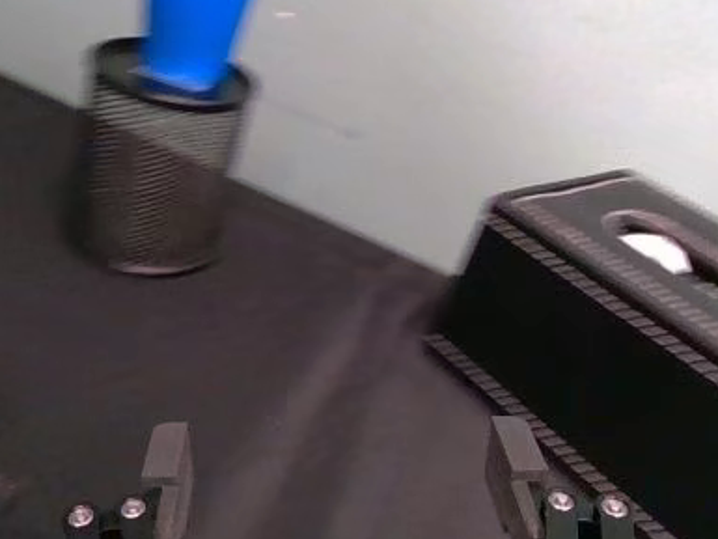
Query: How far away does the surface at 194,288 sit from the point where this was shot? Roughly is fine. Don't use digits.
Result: thirty-seven centimetres
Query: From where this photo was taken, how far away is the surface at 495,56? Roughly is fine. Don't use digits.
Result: sixty-four centimetres
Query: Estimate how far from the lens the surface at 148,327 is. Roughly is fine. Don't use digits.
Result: thirty-four centimetres
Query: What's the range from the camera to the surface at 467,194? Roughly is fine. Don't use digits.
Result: seventy-one centimetres
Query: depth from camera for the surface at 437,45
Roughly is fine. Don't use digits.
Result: sixty-six centimetres
